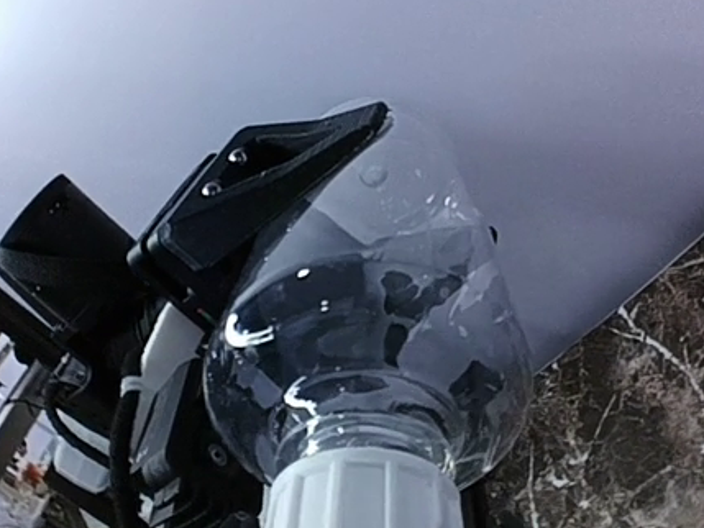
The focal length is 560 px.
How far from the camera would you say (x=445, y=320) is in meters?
0.102

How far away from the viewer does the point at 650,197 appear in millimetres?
482

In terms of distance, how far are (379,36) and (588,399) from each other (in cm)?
35.5

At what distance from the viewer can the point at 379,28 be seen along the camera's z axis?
0.427 meters

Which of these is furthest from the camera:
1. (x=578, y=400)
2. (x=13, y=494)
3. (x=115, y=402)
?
(x=13, y=494)

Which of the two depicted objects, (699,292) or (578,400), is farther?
(578,400)

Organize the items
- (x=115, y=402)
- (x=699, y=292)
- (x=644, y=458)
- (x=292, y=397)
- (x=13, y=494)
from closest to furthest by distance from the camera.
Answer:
(x=292, y=397)
(x=115, y=402)
(x=644, y=458)
(x=699, y=292)
(x=13, y=494)

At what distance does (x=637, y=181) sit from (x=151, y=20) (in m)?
0.459

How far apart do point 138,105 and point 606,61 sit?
0.411m

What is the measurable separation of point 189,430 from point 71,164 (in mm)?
433

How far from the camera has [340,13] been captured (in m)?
0.423

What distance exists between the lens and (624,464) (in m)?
0.376

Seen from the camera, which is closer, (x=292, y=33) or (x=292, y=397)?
(x=292, y=397)

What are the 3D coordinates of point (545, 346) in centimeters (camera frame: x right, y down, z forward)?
(20.5, 8.8, 56.8)

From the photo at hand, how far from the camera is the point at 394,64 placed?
442 mm

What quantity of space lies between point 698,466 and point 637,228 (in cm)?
25.1

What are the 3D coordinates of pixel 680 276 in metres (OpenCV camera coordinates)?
(0.295, 0.012, 0.447)

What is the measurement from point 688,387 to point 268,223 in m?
0.362

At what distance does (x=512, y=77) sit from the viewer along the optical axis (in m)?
0.441

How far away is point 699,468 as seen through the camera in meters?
0.321

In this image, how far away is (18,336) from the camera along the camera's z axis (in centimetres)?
56.6

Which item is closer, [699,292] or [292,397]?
[292,397]

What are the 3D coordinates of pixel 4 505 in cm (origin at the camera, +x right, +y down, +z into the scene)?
(-203.4, 141.0, 264.3)
